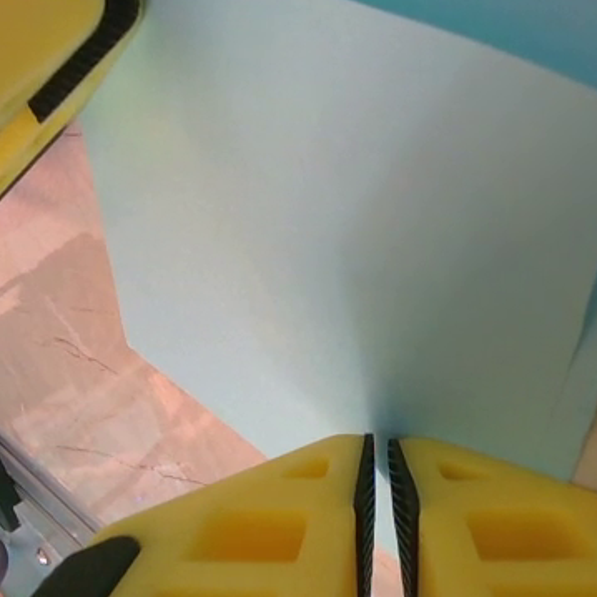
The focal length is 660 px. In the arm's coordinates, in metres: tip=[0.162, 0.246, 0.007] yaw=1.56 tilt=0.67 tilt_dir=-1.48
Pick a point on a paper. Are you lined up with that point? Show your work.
Paper: pixel (358, 230)
Spot straight below the gripper: (395, 459)
Offset right in the picture ≈ -0.004 m
Offset up in the picture ≈ 0.037 m
Picture right, in the arm's axes = (cos(yaw), sin(yaw)) = (cos(1.56), sin(1.56)) = (0.011, 1.000)
Picture up, in the arm's axes = (-sin(yaw), cos(yaw)) = (-1.000, 0.011)
Move = offset right · picture right + offset up · picture up = -0.004 · (0.011, 1.000) + 0.037 · (-1.000, 0.011) = (-0.037, -0.004) m
Target = tip + move = (0.162, 0.246) + (-0.037, -0.004) = (0.125, 0.242) m
Length of the move = √((-0.037)² + (-0.004)²) = 0.037 m
Lined up (within 0.02 m)? 0.037 ≥ 0.02, so no
